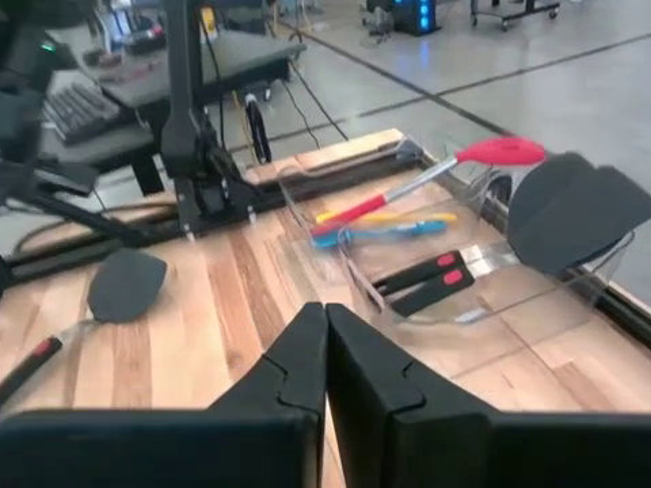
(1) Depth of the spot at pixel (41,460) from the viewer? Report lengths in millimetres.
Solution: 32 millimetres
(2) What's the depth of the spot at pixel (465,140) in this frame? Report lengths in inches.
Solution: 111.8 inches
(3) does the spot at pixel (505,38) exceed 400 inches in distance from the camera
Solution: no
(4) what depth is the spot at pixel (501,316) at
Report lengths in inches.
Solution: 20.2 inches
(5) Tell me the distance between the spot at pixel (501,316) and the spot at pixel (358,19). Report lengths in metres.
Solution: 6.125 metres
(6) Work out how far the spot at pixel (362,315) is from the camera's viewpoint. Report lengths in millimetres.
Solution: 535 millimetres
